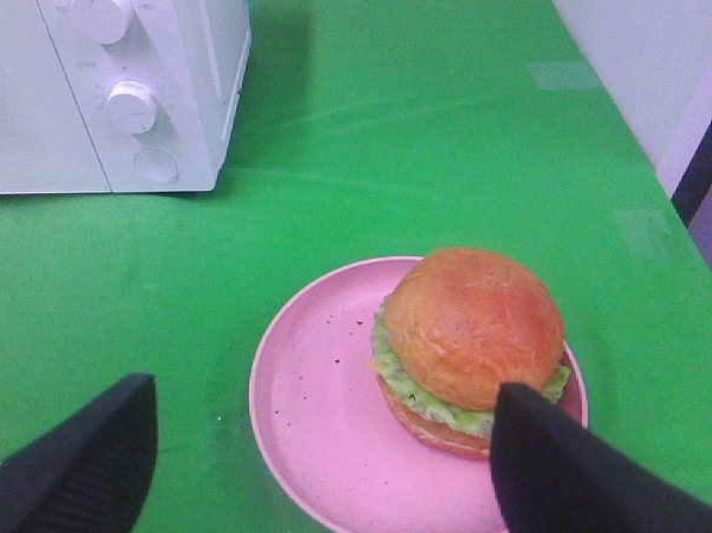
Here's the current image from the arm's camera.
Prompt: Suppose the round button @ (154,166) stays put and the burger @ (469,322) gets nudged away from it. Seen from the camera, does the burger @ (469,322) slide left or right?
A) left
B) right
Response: B

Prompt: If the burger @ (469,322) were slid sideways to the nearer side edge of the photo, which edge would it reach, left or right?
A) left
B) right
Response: B

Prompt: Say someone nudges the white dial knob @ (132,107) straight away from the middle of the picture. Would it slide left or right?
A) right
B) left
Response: B

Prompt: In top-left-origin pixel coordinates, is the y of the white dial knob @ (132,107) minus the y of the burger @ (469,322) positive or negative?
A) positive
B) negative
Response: B

